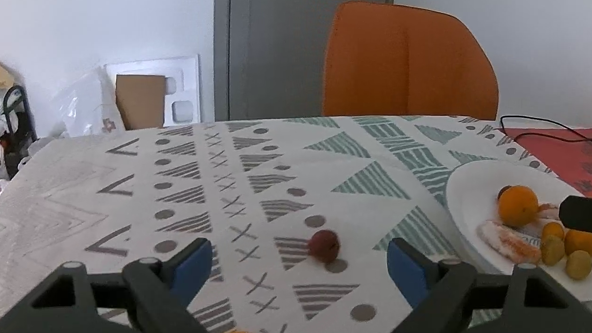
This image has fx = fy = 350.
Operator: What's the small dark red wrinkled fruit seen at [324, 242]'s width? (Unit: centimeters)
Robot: 2.4 centimetres.
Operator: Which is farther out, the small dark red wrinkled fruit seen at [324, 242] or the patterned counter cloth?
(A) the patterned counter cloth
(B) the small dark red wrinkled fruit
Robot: (A) the patterned counter cloth
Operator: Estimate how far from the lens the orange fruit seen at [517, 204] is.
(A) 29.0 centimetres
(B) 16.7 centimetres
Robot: (A) 29.0 centimetres
